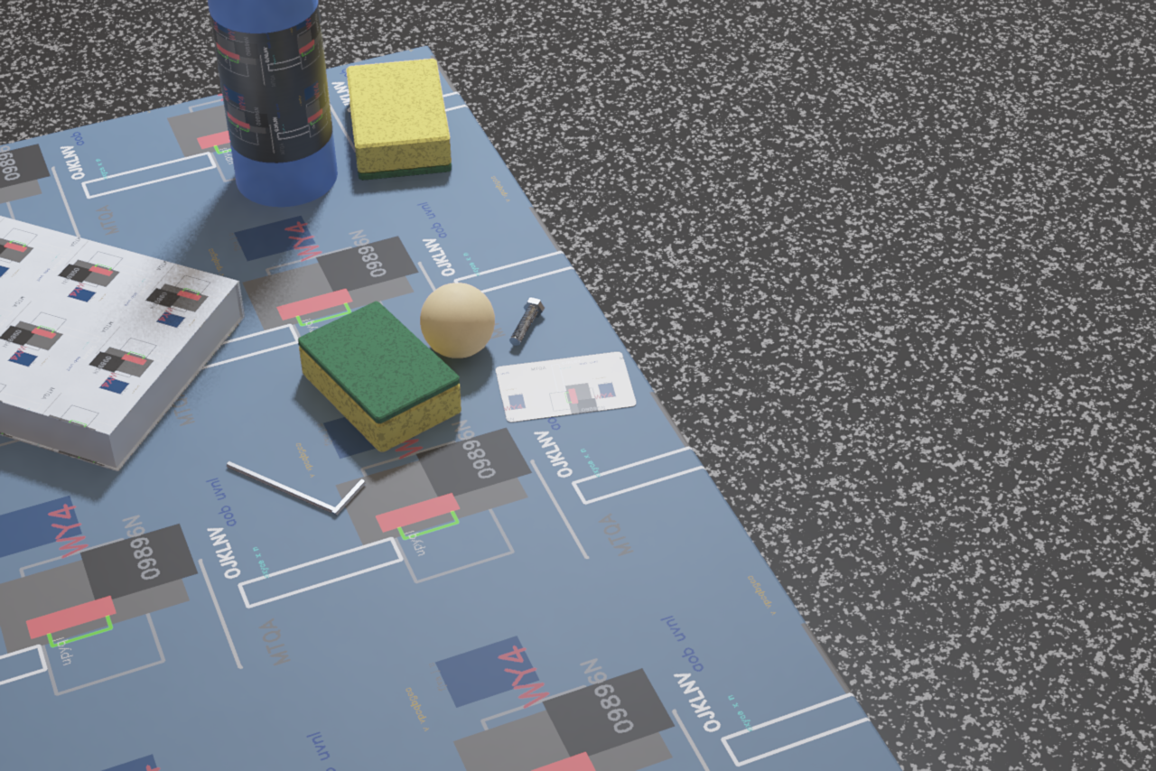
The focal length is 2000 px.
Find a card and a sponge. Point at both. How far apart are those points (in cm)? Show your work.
Card: pixel (564, 386), depth: about 132.7 cm
Sponge: pixel (398, 119), depth: about 149.9 cm
Offset in the image plane: about 23.6 cm
Depth offset = 149.9 - 132.7 = 17.2 cm
Total distance = sqrt(offset in the image plane^2 + depth offset^2) = sqrt(23.6^2 + 17.2^2) = 29.2 cm
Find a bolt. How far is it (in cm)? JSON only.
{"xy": [526, 320], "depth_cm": 136.4}
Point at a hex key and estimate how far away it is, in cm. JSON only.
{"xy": [296, 493], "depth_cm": 125.3}
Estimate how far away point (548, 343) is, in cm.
136.0
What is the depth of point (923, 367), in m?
2.29
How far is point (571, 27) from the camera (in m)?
2.82
